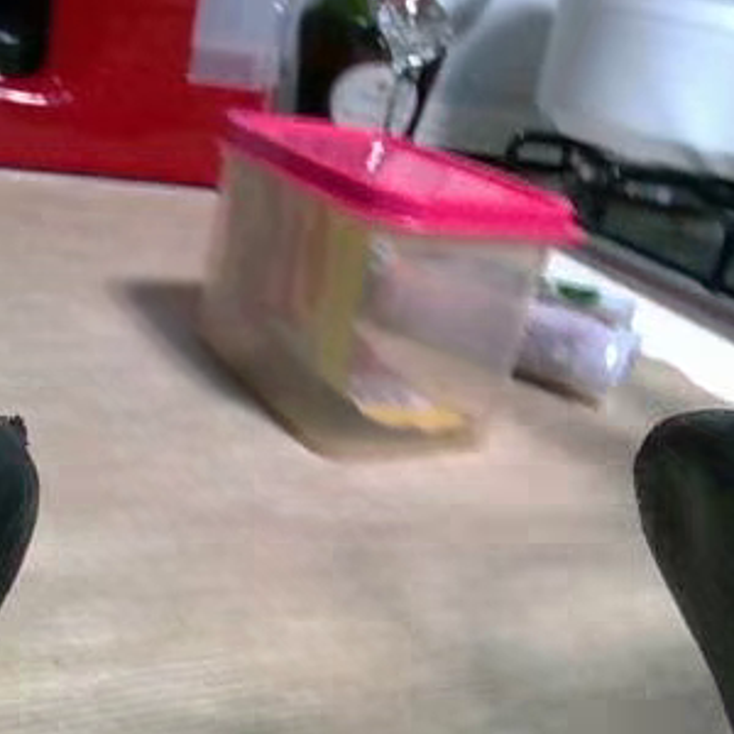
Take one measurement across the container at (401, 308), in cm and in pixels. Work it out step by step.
Real size ≈ 9.0 cm
Edges: (212, 243), (520, 349)
Apparent size = √((520 − 212)² + (349 − 243)²) = 326 px
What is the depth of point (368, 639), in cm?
17.1
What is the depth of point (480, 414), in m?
0.254
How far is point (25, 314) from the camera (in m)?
0.285
